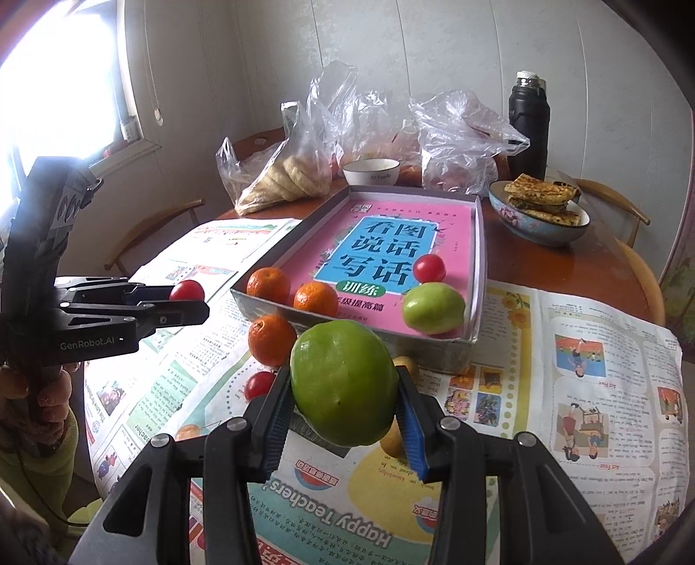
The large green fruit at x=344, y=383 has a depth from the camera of 9.0 centimeters.
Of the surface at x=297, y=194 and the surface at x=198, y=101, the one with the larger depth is the surface at x=198, y=101.
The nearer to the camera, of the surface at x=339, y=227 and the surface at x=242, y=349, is the surface at x=242, y=349.
